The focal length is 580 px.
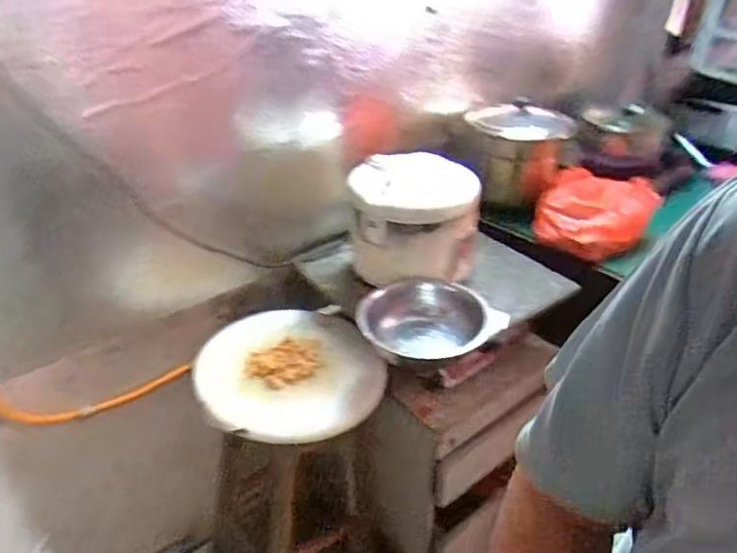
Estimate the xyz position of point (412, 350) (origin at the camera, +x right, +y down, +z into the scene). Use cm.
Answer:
(9.1, 15.3, 119.9)

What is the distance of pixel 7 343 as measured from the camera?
110.4cm

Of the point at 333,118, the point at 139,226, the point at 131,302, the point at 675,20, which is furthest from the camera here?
the point at 675,20

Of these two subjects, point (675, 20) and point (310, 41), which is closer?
point (310, 41)

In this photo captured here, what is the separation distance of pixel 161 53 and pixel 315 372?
726 millimetres

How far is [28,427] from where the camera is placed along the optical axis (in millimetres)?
1181

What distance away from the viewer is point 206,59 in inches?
48.39

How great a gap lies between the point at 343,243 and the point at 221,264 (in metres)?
0.351

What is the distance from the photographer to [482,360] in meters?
1.286

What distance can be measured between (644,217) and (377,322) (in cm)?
74.6

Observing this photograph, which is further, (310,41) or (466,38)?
(466,38)

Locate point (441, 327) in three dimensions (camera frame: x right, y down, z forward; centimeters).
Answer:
(15.3, 10.6, 121.9)

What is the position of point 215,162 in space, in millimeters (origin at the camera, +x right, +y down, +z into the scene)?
(-391, -292, 1491)

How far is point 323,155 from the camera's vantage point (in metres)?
1.484

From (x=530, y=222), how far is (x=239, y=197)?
776 millimetres

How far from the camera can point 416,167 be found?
4.185 ft

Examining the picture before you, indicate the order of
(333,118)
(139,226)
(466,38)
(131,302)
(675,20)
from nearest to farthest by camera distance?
(139,226), (131,302), (333,118), (466,38), (675,20)

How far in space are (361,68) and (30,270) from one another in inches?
33.74

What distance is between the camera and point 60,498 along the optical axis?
125.7 centimetres

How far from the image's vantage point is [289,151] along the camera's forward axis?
144.8 centimetres

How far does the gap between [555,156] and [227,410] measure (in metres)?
1.085

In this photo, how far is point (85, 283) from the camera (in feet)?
3.845

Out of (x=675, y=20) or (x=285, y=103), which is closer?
(x=285, y=103)
